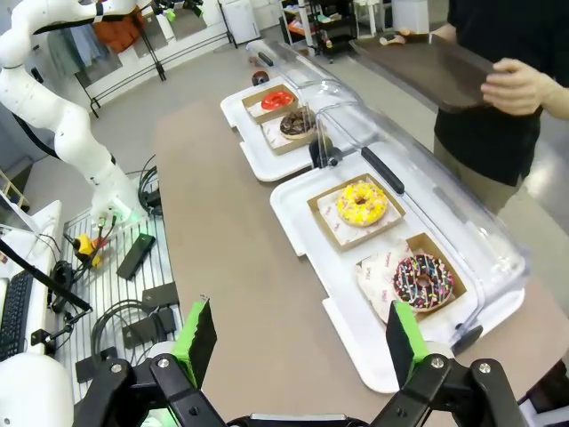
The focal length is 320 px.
The surface at column 366, row 77 and the surface at column 535, row 363: which one is nearer to the camera? Reply in plain English.

Out of the surface at column 366, row 77 and the surface at column 535, row 363, closest to the camera is the surface at column 535, row 363.

what is distance of the surface at column 228, row 50 to the camera
I need it in millimeters. Reply in plain English.

The distance between the camera and the surface at column 228, row 50 comes out to 3639 mm.

Tell me the distance from the viewpoint to the surface at column 312, row 135. I need it in millimeters. Reply in plain English.

Seen from the camera, the surface at column 312, row 135 lies at a depth of 758 mm.

Which is nearer to the camera, would you say: the surface at column 68, row 396 or the surface at column 91, row 248? Reply in plain English.

In this photo, of the surface at column 68, row 396 and the surface at column 91, row 248, the one closer to the camera is the surface at column 68, row 396.

I'd like the distance from the camera to the surface at column 249, row 194. I need it in millimeters. Reply in plain English.

By my estimate, the surface at column 249, row 194 is 719 mm from the camera.

How far does the surface at column 312, row 135 sit from the surface at column 535, row 363, in millimeters? Reply in plain English.

The Euclidean distance from the surface at column 535, row 363 to the surface at column 312, row 135 measures 669 mm.

how far apart the surface at column 228, row 50 and the surface at column 91, row 248
I need it in millimeters. Reply in plain English.

Going straight from the surface at column 228, row 50 to the surface at column 91, row 248 covers 3553 mm.

